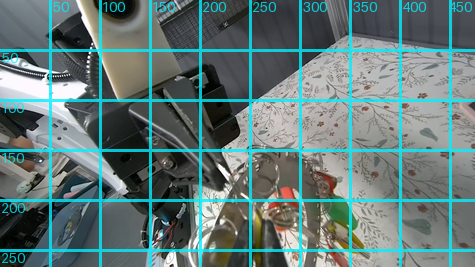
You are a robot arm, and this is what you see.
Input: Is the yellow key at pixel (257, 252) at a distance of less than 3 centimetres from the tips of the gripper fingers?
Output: yes
